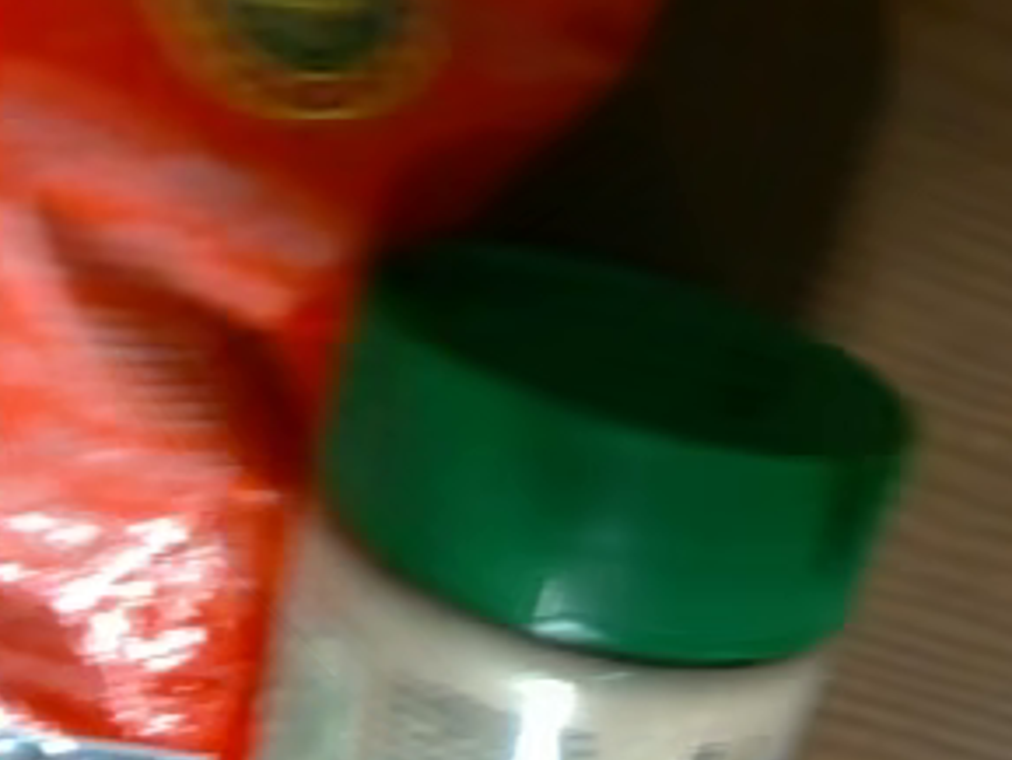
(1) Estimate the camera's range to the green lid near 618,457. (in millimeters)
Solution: The depth is 109 mm.
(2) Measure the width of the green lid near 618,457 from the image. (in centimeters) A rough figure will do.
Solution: Just about 6 cm.
